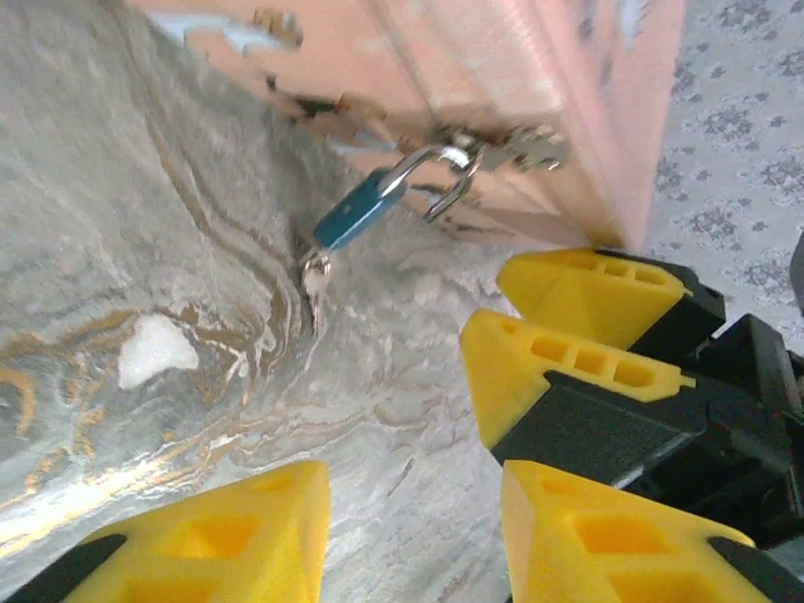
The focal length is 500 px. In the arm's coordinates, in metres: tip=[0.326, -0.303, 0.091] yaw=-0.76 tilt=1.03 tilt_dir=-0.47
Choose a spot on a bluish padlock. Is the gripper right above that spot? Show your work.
Bluish padlock: at (364, 206)
Where the gripper would land: (179, 403)
Offset right in the image ≈ 0.043 m
Offset up in the image ≈ 0.052 m
Image right, in the arm's axes = (cos(yaw), sin(yaw)) = (cos(-0.76), sin(-0.76)) = (0.725, -0.689)
Image up, in the arm's axes = (-sin(yaw), cos(yaw)) = (0.689, 0.725)
Move = offset right × image right + offset up × image up = 0.043 × (0.725, -0.689) + 0.052 × (0.689, 0.725) = (0.067, 0.008) m
Target = tip + move = (0.326, -0.303) + (0.067, 0.008) = (0.393, -0.295) m
Length of the move = √(0.067² + 0.008²) = 0.067 m
Lined up (within 0.02 m)? 0.067 ≥ 0.02, so no
